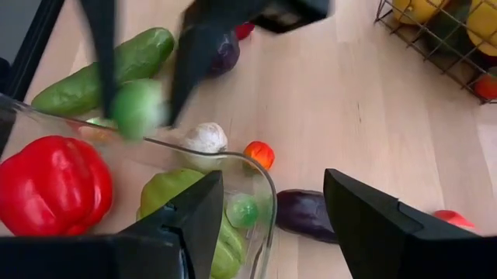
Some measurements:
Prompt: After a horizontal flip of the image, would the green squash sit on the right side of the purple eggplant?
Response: Yes

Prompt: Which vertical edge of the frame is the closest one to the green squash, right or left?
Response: Left

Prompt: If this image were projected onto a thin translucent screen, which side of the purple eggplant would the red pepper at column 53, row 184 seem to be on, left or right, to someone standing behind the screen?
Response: Right

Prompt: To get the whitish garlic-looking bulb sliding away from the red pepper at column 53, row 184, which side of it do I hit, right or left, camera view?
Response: Left

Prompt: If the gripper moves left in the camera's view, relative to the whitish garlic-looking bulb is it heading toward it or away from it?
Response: Toward it

